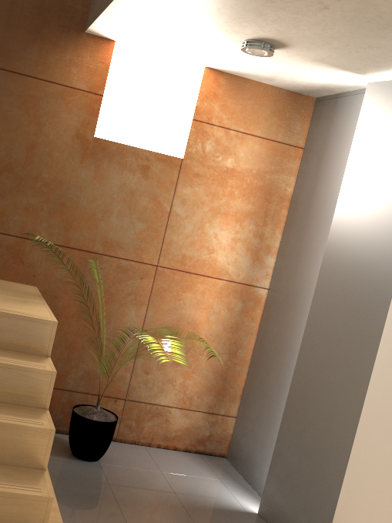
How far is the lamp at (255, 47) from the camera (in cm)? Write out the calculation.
Opposite edges: (241, 45), (274, 51)
True size ~ 17.6 cm
Size in the image = sqrt((274 - 241)**2 + (51 - 45)**2) = 34 px
Focal length ~ 680 px
Distance = focal length * true size / size in the image = 680 * 17.6 / 34 = 352.0 cm
